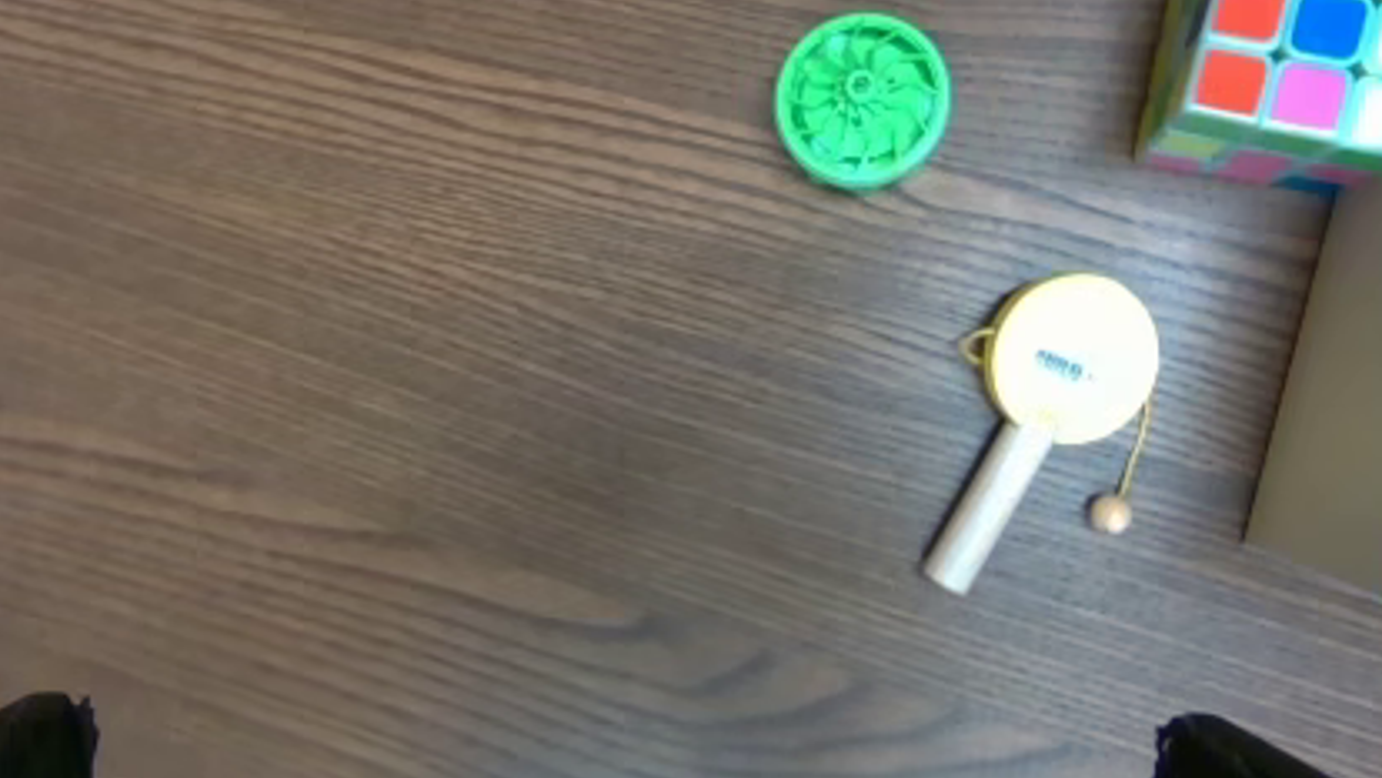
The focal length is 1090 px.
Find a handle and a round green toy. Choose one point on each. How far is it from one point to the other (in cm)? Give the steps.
Handle: pixel (1019, 445), depth: about 31.9 cm
Round green toy: pixel (866, 78), depth: about 32.1 cm
Difference across the image: about 11.7 cm
Depth difference = 32.1 - 31.9 = 0.2 cm
Straight-line distance = sqrt(difference across the image^2 + depth difference^2) = sqrt(11.7^2 + 0.2^2) = 11.7 cm
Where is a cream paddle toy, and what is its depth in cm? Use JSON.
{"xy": [1066, 352], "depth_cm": 31.5}
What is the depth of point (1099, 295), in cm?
31.3
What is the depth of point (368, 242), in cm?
37.8
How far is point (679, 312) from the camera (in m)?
0.356
